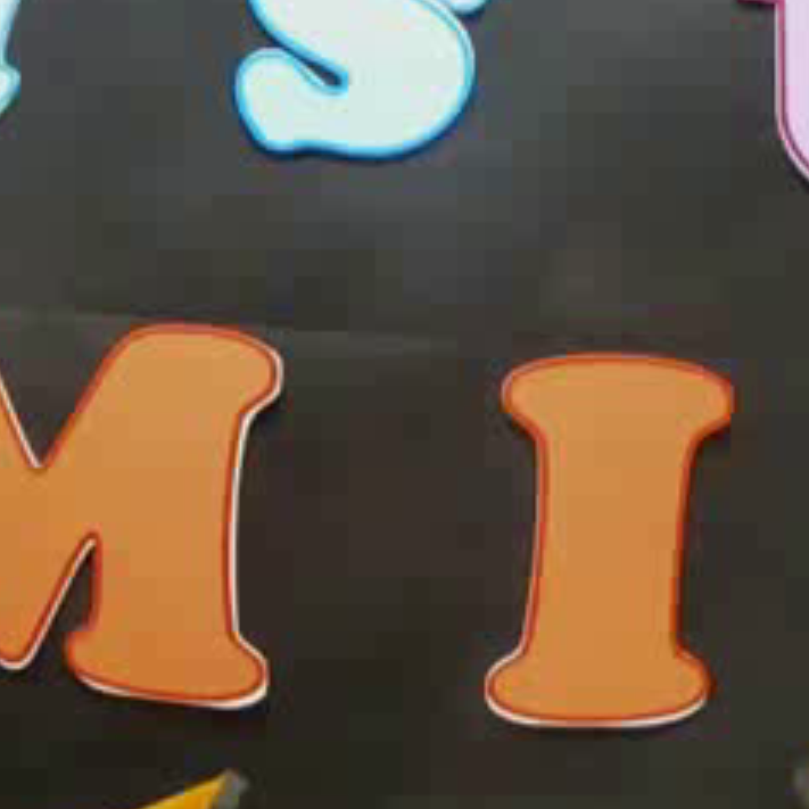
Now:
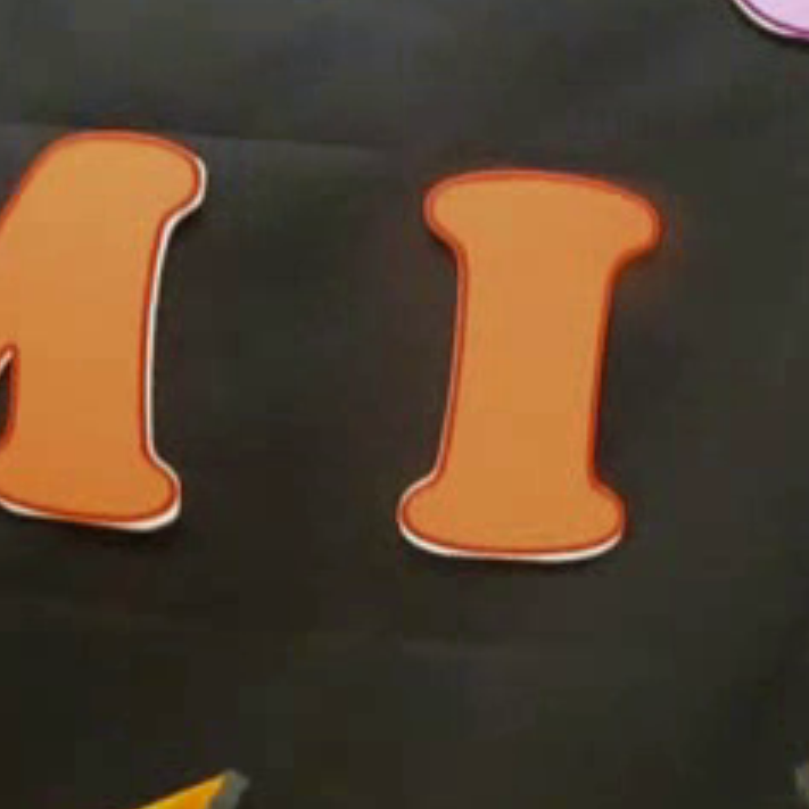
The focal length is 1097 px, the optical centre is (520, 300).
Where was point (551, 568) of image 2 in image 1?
[637, 732]
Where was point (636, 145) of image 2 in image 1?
[706, 319]
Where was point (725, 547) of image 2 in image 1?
[806, 704]
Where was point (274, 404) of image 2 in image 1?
[357, 588]
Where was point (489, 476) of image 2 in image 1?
[573, 649]
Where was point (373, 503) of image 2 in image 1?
[459, 678]
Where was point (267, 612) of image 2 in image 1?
[355, 781]
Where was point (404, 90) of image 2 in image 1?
[474, 273]
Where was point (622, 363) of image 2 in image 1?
[702, 537]
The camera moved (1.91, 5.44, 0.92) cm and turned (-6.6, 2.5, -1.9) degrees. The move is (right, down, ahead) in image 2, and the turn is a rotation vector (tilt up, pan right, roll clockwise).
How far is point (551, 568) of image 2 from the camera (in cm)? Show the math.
Same point in image 1: (637, 732)
Lens distortion: too large to triangulate
Depth ≈ 75.7 cm
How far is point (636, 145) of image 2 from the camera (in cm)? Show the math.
Same point in image 1: (706, 319)
Lens distortion: too large to triangulate
Depth ≈ 79.5 cm
